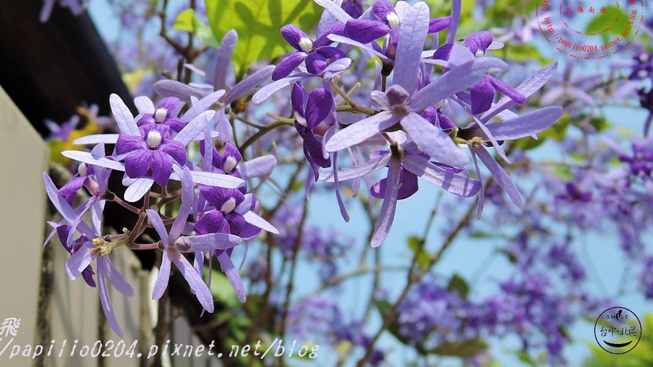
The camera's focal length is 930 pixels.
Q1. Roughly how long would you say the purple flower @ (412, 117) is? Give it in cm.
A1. Around 6.4 cm, longest side.

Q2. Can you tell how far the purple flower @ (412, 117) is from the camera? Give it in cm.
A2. About 31.4 cm from the camera.

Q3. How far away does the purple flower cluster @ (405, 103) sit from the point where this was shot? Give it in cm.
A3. Depth: 31.7 cm.

